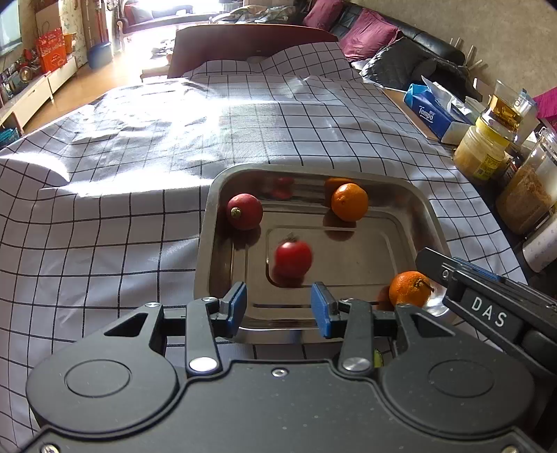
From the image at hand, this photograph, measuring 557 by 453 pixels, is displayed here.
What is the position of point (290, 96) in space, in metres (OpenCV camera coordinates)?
(0.016, -0.241, 0.439)

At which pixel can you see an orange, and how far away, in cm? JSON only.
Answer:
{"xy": [350, 202], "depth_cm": 26.0}

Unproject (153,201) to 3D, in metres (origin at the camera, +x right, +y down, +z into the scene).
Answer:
(-0.139, -0.027, 0.255)

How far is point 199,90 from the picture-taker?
429 millimetres

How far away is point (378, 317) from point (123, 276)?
22.4 centimetres

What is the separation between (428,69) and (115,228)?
93.2 cm

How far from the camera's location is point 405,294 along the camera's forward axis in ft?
0.686

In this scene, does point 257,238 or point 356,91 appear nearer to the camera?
point 257,238

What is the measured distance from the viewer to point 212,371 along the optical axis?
5.7cm

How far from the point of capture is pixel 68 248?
215 mm

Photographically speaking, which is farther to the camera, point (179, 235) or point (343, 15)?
point (343, 15)

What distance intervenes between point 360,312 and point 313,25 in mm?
3353

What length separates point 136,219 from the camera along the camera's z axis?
24.9 centimetres

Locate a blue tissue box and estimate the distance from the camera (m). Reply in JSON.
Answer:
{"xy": [434, 117], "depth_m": 0.428}

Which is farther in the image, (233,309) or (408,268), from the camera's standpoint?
(408,268)

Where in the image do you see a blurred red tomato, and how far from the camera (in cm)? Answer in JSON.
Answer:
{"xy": [292, 258], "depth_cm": 21.5}

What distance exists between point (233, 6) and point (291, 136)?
12.596 feet

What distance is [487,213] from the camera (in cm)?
32.8

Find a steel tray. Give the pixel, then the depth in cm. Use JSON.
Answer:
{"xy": [205, 244], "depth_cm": 20.9}

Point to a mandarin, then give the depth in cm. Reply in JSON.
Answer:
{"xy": [410, 288], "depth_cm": 21.0}

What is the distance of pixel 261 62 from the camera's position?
596 millimetres

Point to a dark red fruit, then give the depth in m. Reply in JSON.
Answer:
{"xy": [244, 211], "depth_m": 0.236}

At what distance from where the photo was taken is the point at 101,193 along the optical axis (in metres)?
0.245
